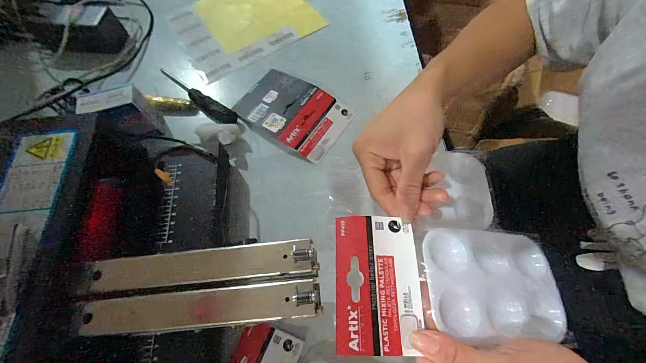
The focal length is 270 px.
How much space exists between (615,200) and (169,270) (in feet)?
1.212

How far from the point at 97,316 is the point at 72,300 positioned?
0.024m

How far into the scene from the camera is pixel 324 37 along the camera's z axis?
0.462 meters

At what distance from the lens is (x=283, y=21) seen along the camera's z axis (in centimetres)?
47.4

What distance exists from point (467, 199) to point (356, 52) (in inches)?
11.92

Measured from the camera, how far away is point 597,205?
23.8cm

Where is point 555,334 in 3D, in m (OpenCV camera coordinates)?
(0.187, 0.123, 0.219)

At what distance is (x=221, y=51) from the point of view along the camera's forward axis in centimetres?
45.6

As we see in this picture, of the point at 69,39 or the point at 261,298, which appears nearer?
the point at 261,298

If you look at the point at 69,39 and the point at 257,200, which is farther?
the point at 69,39

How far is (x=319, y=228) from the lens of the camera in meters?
0.330

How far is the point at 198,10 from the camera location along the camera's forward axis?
0.493m

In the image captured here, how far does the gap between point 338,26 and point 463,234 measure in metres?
0.404

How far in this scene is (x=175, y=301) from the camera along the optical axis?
205 mm

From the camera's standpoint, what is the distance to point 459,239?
228mm

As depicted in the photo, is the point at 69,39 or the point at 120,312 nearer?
the point at 120,312

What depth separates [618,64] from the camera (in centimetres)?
19.9

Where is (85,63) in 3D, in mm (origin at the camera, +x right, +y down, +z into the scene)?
(-390, -193, 448)

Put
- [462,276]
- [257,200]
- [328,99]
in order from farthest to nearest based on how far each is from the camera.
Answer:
[328,99] > [257,200] > [462,276]

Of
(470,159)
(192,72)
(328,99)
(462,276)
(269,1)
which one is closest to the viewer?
(462,276)

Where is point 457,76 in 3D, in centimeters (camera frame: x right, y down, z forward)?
(11.7, -9.2, 23.8)

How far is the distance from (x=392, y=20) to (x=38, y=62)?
1.955 ft

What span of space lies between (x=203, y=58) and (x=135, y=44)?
4.74 inches
